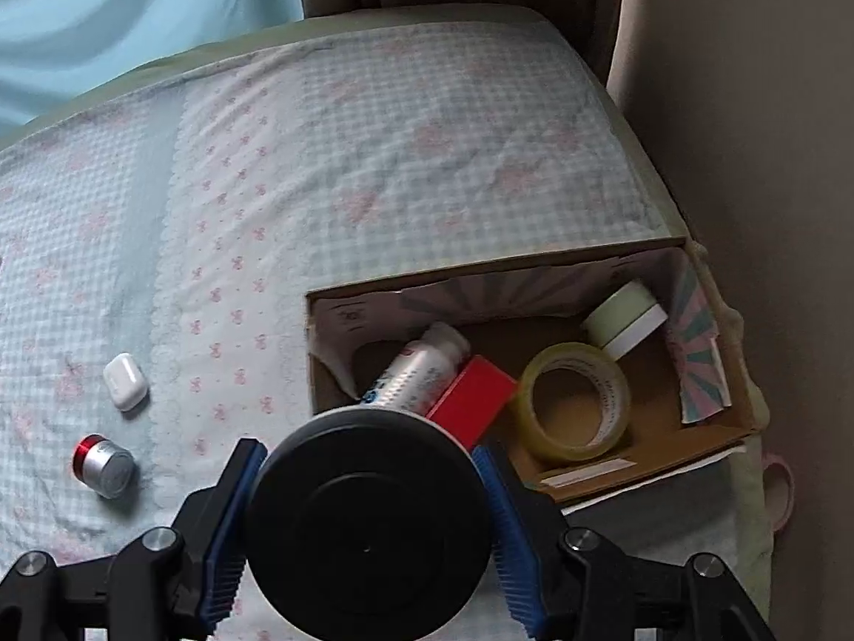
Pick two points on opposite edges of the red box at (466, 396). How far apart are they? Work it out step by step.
True size ≈ 4.4 cm
Opposite edges: (450, 384), (495, 418)
Size in the image = √((495 − 450)² + (418 − 384)²) = 56 px
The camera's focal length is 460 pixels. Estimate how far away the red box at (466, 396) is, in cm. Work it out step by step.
Depth = focal length × true size ÷ size in the image = 460 × 4.4 ÷ 56 = 36.1 cm
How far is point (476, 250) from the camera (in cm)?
42.8
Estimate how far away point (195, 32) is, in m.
0.790
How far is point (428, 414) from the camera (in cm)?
34.0
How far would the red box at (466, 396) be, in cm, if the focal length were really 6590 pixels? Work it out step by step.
Depth = focal length × true size ÷ size in the image = 6590 × 4.4 ÷ 56 = 517.8 cm
